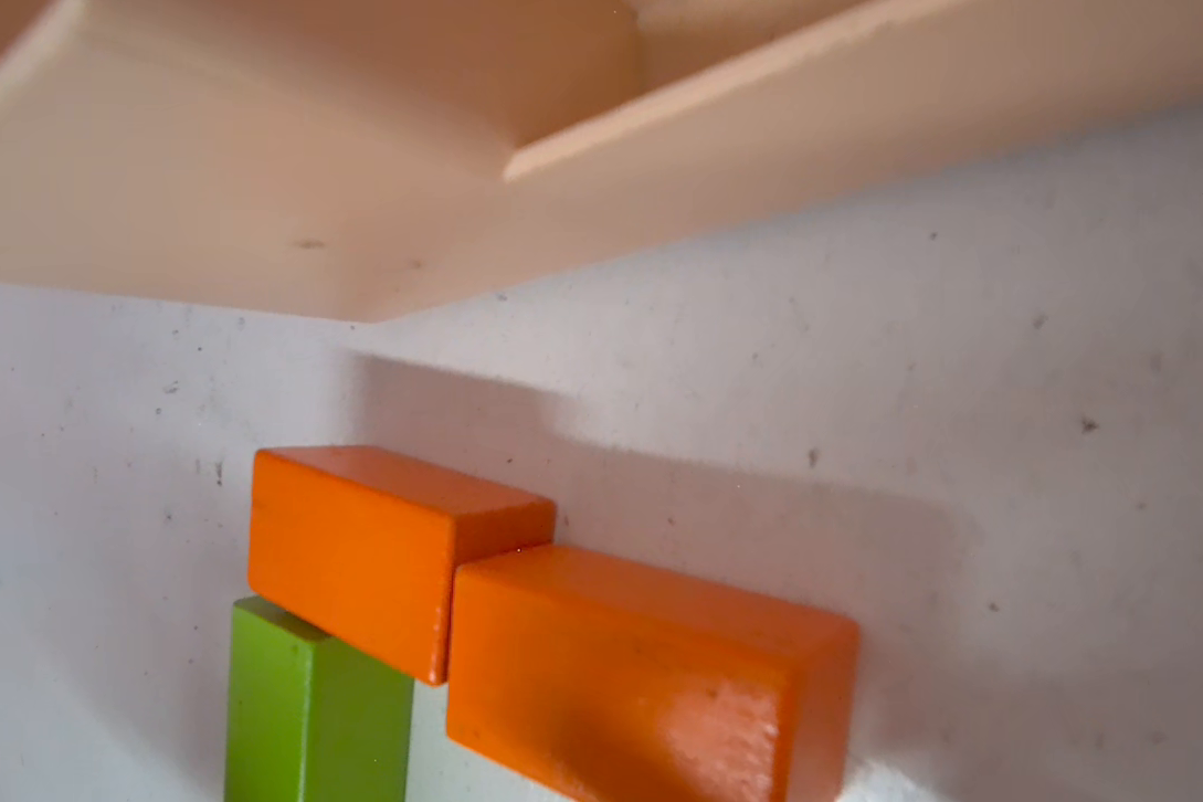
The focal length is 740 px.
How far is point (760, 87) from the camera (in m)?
0.075
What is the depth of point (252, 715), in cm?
16.5
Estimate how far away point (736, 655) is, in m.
0.100
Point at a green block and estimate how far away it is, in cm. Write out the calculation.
Location: (316, 739)
Edge pixels: (228, 748), (406, 758)
Apparent size = √((406 - 228)² + (758 - 748)²) = 178 px
Actual size ≈ 4.0 cm
Distance = focal length × actual size / apparent size = 740 × 4.0 / 178 = 16.6 cm
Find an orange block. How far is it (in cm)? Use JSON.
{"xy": [655, 688], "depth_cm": 10.5}
